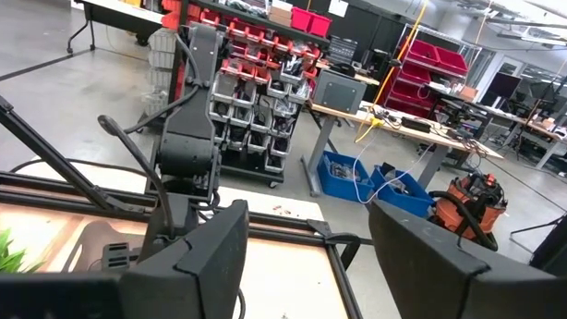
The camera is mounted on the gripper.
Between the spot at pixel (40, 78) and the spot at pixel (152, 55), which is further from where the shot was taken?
The spot at pixel (40, 78)
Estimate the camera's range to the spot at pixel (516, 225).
317 centimetres
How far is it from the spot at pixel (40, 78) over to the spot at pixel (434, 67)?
512 centimetres
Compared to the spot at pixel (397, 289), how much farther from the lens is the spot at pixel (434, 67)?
455 centimetres
